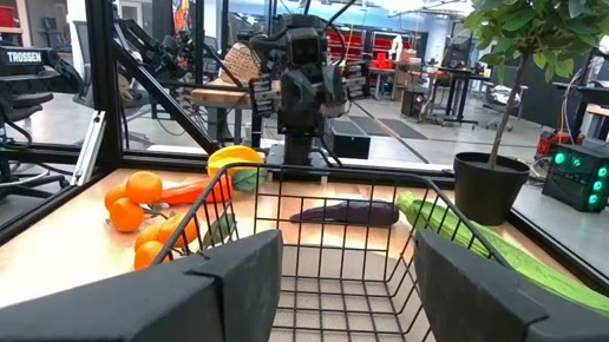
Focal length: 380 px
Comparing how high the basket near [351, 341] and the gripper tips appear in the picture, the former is lower.
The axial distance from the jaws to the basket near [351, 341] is 17.8 cm.
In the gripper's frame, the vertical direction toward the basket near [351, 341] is down.
